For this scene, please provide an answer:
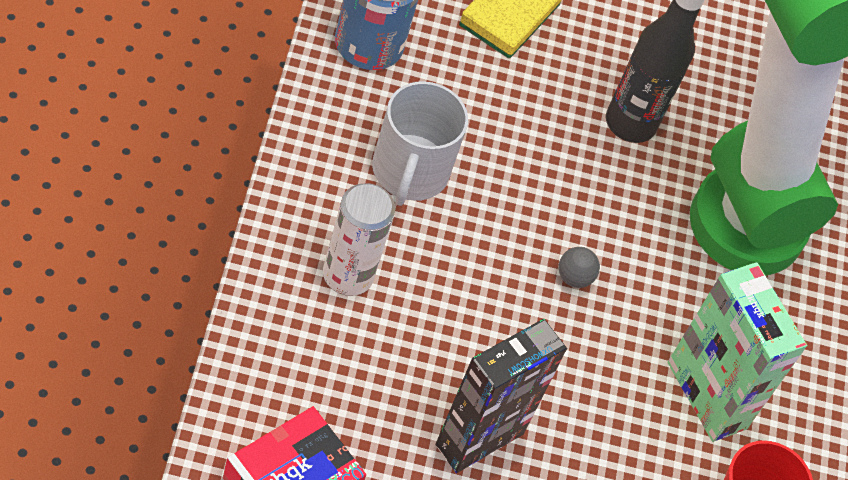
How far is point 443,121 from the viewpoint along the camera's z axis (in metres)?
2.02

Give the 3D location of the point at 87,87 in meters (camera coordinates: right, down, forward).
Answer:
(-0.498, -0.226, 2.848)

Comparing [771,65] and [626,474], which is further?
[626,474]

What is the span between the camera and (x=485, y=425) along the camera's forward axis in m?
1.79

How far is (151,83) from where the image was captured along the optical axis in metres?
2.87

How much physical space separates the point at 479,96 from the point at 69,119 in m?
0.91

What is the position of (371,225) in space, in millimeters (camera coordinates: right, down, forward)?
(-50, -14, 1835)

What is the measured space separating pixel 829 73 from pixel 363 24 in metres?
0.52

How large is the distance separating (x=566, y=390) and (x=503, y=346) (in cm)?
21.6

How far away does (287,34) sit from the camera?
2968 millimetres

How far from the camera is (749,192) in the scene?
1.97 metres

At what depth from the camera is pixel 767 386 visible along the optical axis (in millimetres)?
1852

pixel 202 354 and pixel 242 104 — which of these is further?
pixel 242 104

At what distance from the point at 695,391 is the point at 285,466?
433 millimetres

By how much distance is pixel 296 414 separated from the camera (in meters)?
1.86

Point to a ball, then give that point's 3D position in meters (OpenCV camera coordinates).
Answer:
(579, 267), at (0.159, 0.028, 1.967)

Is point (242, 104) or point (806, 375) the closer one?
point (806, 375)

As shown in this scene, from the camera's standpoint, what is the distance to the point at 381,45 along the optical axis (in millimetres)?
2058
